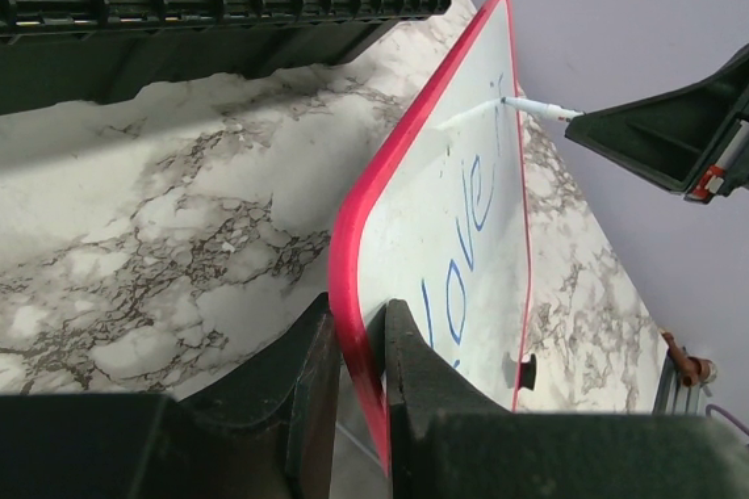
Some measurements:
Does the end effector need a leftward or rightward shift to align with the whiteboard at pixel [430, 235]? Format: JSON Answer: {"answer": "right"}
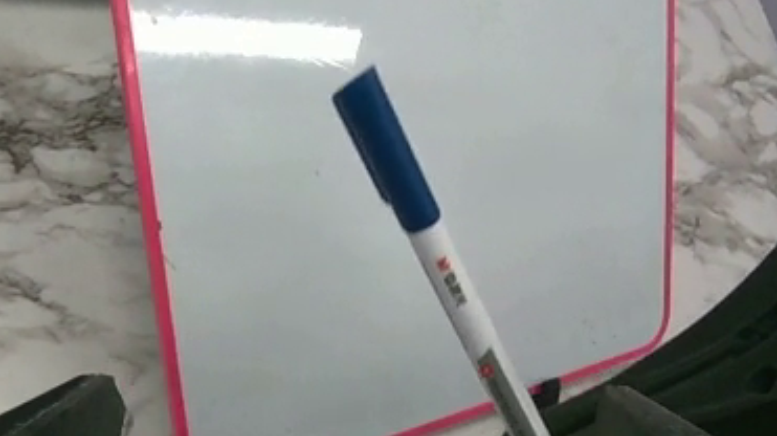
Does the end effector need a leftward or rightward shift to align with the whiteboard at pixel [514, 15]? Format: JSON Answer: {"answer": "right"}
